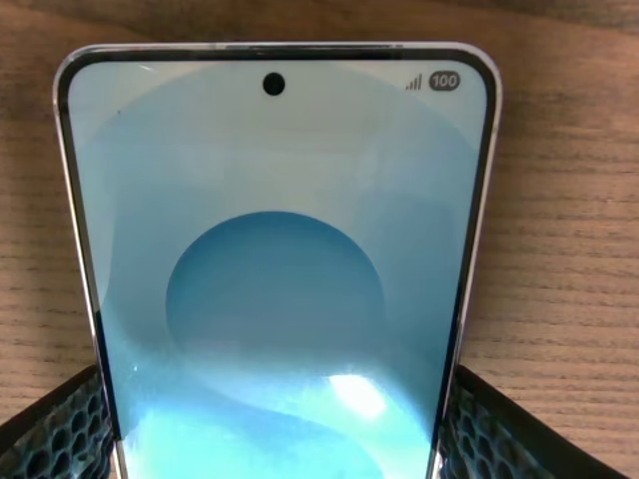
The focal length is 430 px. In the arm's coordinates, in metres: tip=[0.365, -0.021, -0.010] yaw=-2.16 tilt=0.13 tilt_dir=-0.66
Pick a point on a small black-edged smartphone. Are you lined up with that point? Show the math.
Small black-edged smartphone: pixel (273, 200)
Where the gripper would land: (265, 392)
Offset right in the picture ~ 0.002 m
Offset up in the picture ~ 0.044 m
Picture right, in the arm's axes = (cos(yaw), sin(yaw)) = (cos(-2.16), sin(-2.16)) = (-0.556, -0.831)
Picture up, in the arm's axes = (-sin(yaw), cos(yaw)) = (0.831, -0.556)
Move = offset right * picture right + offset up * picture up = 0.002 * (-0.556, -0.831) + 0.044 * (0.831, -0.556) = (0.035, -0.026) m
New position = tip + move = (0.365, -0.021) + (0.035, -0.026) = (0.400, -0.047) m
Length of the move = sqrt(0.035**2 + (-0.026)**2) = 0.044 m
Lined up (within 0.02 m)? 0.044 >= 0.02, so no
